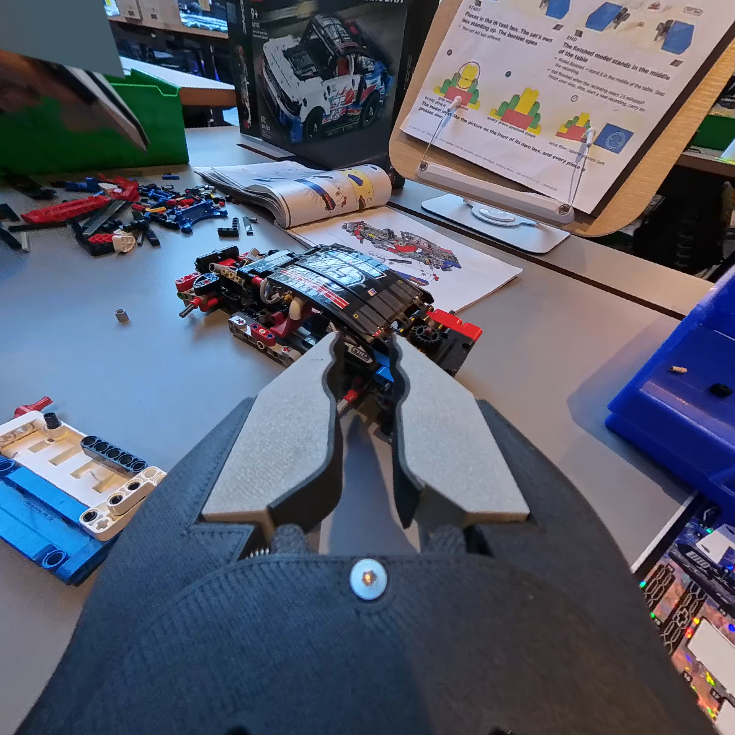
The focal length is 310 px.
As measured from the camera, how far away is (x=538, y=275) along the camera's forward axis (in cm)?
40.4

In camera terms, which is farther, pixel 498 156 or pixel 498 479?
pixel 498 156

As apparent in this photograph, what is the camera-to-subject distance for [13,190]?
1.300 ft

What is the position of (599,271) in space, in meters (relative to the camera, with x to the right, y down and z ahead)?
(0.328, -0.135, 0.435)

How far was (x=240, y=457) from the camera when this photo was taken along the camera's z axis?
0.247ft

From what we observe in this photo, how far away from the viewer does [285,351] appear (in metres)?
0.232

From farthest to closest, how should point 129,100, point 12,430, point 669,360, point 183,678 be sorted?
point 129,100 > point 669,360 > point 12,430 > point 183,678

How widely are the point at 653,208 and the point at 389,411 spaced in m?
2.117

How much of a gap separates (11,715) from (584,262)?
62.5 centimetres

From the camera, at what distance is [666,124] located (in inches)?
13.20

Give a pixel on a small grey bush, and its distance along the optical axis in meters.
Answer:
(122, 316), 0.251 meters

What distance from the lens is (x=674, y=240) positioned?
4.701 feet

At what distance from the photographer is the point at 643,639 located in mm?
47

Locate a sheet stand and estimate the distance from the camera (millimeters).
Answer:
(557, 99), 369 millimeters

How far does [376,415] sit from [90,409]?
7.22 inches

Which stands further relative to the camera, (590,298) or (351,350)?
(590,298)

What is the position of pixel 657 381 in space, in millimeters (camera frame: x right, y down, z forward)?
(260, 12, 277)

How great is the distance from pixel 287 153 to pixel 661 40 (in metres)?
0.605

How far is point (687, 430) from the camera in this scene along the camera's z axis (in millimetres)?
181

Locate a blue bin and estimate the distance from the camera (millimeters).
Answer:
[684,397], 265 millimeters
